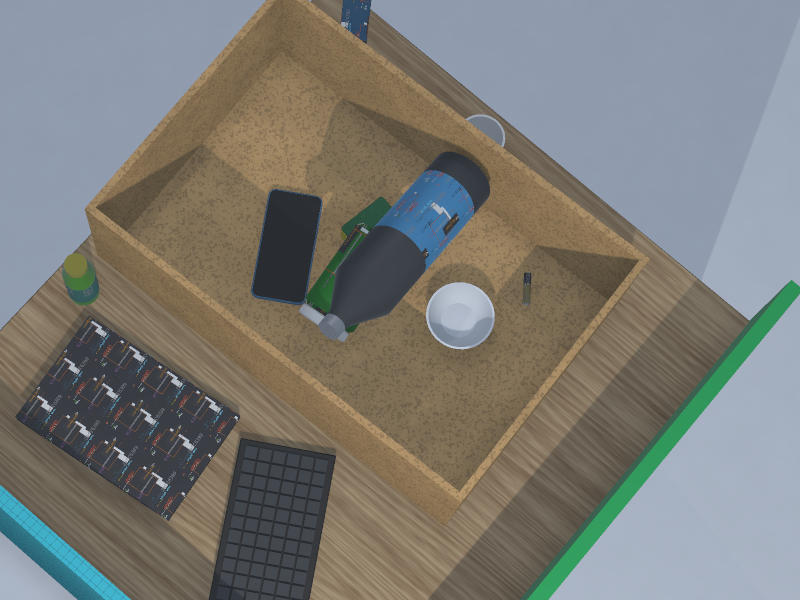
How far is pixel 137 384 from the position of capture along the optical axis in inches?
105.22

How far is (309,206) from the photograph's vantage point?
9.045ft

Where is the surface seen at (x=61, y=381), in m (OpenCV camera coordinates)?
(-0.452, 0.109, 2.666)

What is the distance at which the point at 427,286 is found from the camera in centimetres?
275.0

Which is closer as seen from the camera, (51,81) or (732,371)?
(732,371)

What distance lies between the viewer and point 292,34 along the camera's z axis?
272.8 cm

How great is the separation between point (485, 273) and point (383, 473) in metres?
0.321

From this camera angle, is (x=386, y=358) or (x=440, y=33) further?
(x=440, y=33)

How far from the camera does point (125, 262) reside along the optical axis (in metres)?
2.635

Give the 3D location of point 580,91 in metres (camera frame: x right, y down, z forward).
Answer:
(0.345, -0.399, 3.818)

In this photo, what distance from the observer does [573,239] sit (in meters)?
2.655

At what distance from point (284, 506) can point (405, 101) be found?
560mm

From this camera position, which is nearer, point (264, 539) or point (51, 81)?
point (264, 539)

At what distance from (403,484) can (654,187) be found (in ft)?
4.389

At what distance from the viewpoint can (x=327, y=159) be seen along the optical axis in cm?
278.4

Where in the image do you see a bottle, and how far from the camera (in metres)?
(405, 242), 2.549 metres

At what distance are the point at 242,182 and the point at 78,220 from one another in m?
0.991

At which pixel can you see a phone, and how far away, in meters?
(286,247), 2.740 meters

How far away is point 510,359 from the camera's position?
2733 mm
